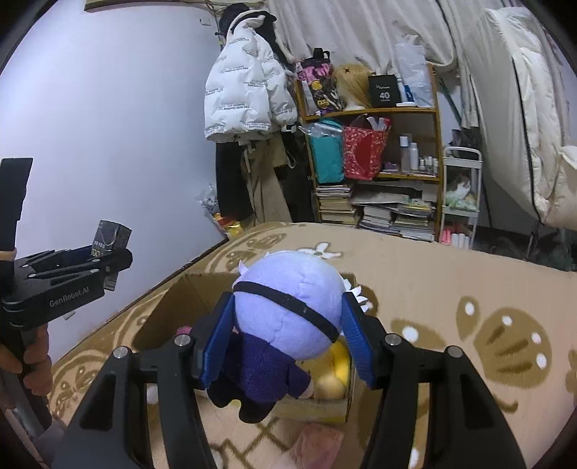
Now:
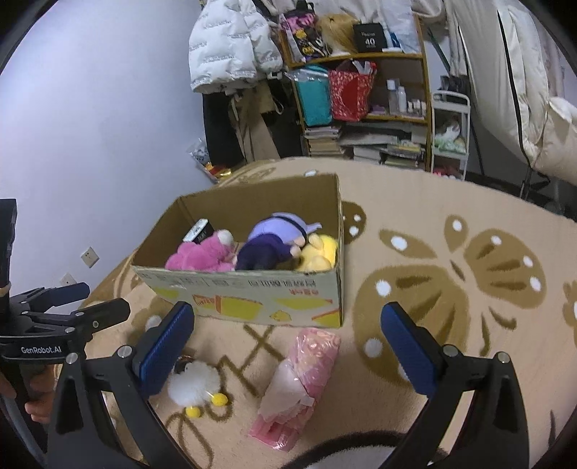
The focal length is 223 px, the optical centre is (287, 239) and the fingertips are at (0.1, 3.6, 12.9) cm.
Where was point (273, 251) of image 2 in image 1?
[282, 367]
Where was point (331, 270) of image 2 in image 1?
[342, 398]
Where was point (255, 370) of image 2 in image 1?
[258, 456]
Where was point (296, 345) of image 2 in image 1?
[300, 440]
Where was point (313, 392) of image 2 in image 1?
out of view
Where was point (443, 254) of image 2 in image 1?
[453, 343]
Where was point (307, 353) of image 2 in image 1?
[310, 449]
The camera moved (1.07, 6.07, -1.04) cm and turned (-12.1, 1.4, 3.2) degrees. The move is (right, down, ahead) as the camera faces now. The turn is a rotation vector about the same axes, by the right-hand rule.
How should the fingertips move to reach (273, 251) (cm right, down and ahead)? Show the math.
In image 1: (282, 367)
Lens distortion: too large to triangulate
Depth by eye ≈ 18.7 cm
Right of the camera = (x − centre x) × depth ÷ focal length = (273 − 287) × 18.7 ÷ 223 = -1.2 cm
Down from the camera = (y − centre y) × depth ÷ focal length = (251 − 239) × 18.7 ÷ 223 = 1.0 cm
Offset = (right, down, depth) − fingertips = (-1.2, 1.0, 18.7) − (0.1, 3.6, 12.9) = (-1.3, -2.6, 5.8) cm
Between the fingers? no
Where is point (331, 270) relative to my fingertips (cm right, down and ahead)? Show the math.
In image 1: (342, 398)
Lens distortion: too large to triangulate
Depth by eye ≈ 15.7 cm
Right of the camera = (x − centre x) × depth ÷ focal length = (331 − 287) × 15.7 ÷ 223 = 3.1 cm
Down from the camera = (y − centre y) × depth ÷ focal length = (270 − 239) × 15.7 ÷ 223 = 2.2 cm
Offset = (right, down, depth) − fingertips = (3.1, 2.2, 15.7) − (0.1, 3.6, 12.9) = (3.0, -1.4, 2.8) cm
Between the fingers? no
